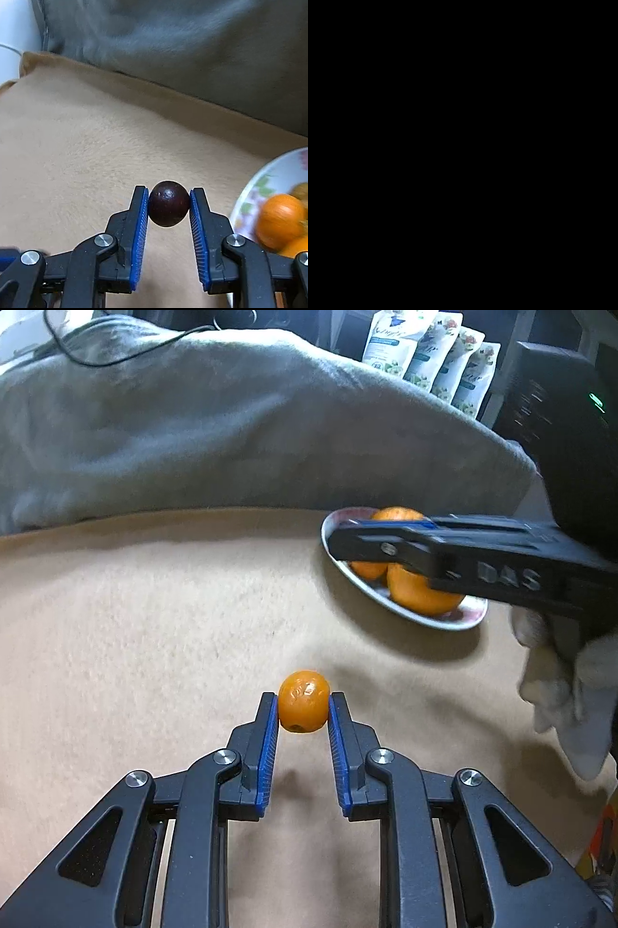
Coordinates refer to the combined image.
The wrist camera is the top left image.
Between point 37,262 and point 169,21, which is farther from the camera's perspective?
point 169,21

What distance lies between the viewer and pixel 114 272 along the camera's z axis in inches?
2.77

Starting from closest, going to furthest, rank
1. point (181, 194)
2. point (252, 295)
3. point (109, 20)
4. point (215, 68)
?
1. point (252, 295)
2. point (181, 194)
3. point (215, 68)
4. point (109, 20)

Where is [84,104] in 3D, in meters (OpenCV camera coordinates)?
(-0.094, -0.065, 0.308)

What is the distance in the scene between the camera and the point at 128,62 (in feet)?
0.863

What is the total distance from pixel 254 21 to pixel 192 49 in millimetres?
63

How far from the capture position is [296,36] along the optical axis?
0.133m

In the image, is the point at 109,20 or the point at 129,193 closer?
the point at 129,193

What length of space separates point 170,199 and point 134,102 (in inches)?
7.81

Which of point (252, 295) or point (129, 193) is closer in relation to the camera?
point (252, 295)

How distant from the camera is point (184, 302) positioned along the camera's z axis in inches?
5.79

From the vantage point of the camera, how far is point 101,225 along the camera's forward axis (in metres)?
0.198

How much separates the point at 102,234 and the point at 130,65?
0.227 metres

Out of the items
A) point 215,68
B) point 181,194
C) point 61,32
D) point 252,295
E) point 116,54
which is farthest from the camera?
point 61,32

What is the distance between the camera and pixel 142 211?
0.326 ft

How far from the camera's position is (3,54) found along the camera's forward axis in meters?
0.362

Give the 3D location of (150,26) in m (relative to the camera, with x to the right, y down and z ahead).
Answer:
(-0.005, -0.127, 0.217)

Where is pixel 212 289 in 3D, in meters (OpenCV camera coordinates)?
(0.018, 0.044, 0.068)

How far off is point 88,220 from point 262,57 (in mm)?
199

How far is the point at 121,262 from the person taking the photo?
0.242 feet

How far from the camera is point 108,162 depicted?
0.791 ft

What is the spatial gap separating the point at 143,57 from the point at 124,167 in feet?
0.383

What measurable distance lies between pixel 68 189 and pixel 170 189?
146mm
